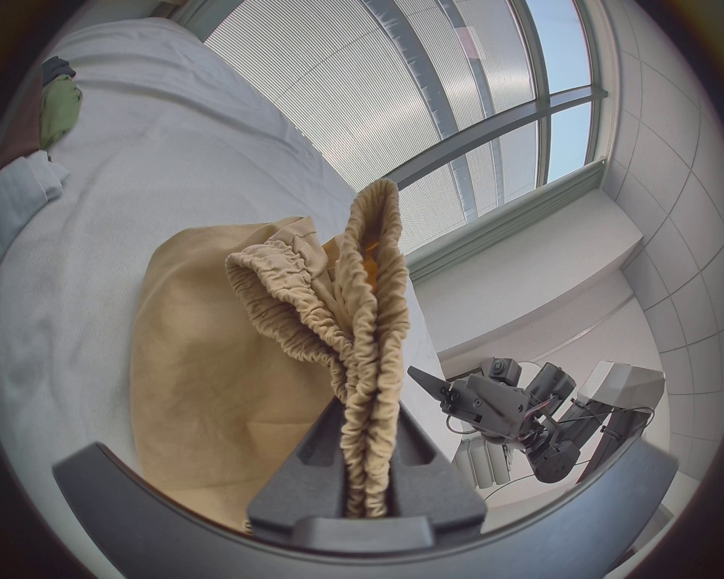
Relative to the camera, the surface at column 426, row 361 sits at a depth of 747 millimeters.
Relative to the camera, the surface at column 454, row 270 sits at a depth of 1919 millimeters.
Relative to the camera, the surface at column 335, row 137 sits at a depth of 940 millimeters.
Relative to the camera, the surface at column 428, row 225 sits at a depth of 1563 millimeters.
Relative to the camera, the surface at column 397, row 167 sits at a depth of 1199 millimeters.
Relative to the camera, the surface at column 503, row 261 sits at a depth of 1693 millimeters.
